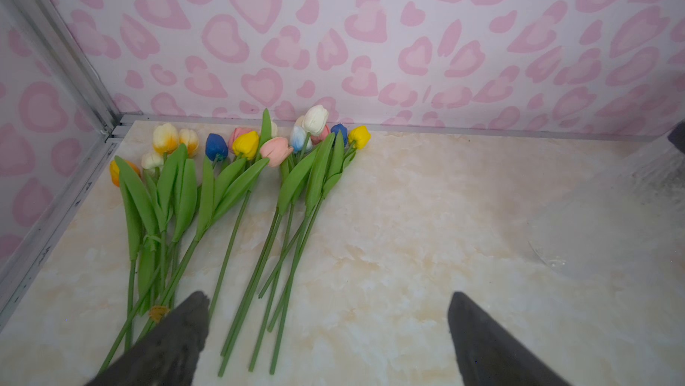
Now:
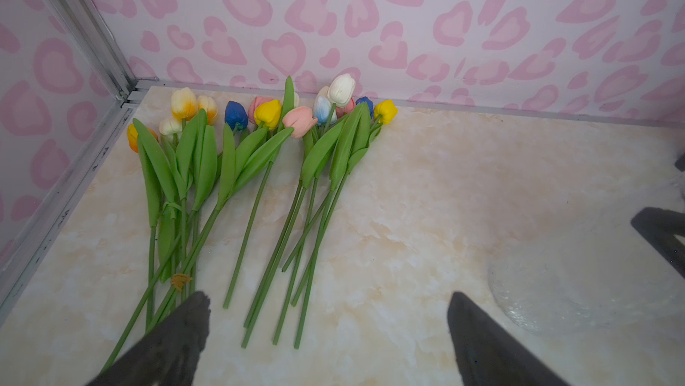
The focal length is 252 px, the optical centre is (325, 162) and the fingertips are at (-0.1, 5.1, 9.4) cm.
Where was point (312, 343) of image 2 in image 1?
[287, 368]
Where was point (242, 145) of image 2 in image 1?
[221, 176]
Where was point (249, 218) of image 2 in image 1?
[228, 247]
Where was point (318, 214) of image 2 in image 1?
[295, 239]
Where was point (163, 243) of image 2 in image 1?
[143, 276]
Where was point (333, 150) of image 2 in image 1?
[308, 177]
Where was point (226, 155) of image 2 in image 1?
[206, 186]
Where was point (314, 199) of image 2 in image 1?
[290, 225]
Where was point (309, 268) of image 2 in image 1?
[286, 293]
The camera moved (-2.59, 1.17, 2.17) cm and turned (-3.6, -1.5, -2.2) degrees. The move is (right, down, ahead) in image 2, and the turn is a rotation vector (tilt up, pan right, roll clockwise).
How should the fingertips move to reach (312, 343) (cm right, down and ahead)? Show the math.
In image 1: (287, 368)
Lens distortion: small
With the camera's turn undone = (287, 368) rotated by (3.6, 1.5, 2.2) degrees = (288, 341)
Parallax in x = 288 - 312 = -24 px
Pixels from centre = 288 - 325 = -37 px
Depth = (focal length × move right - pixels from centre × move ahead) / parallax = (252 × (-2.59) - (-37) × 2.17) / (-24) = (-652.68 - (-80.29)) / (-24) = -572.39 / (-24) = 23.8 cm
Right of the camera ≈ -1.2 cm
Down from the camera ≈ 16.0 cm
From the fingertips = (right, down, depth) - fingertips = (-1.2, 16.0, 23.8) - (-0.1, 5.1, 9.4) = (-1.1, 10.9, 14.4) cm
Between the fingers? no
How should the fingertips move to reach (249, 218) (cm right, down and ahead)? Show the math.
In image 1: (228, 247)
Lens distortion: small
With the camera's turn undone = (228, 247) rotated by (3.6, 1.5, 2.2) degrees = (234, 225)
Parallax in x = 234 - 249 = -15 px
Pixels from centre = 234 - 325 = -91 px
Depth = (focal length × move right - pixels from centre × move ahead) / parallax = (252 × (-2.59) - (-91) × 2.17) / (-15) = (-652.68 - (-197.47)) / (-15) = -455.21 / (-15) = 30.3 cm
Right of the camera ≈ -9.1 cm
Down from the camera ≈ 6.4 cm
From the fingertips = (right, down, depth) - fingertips = (-9.1, 6.4, 30.3) - (-0.1, 5.1, 9.4) = (-9.0, 1.3, 20.9) cm
Between the fingers? no
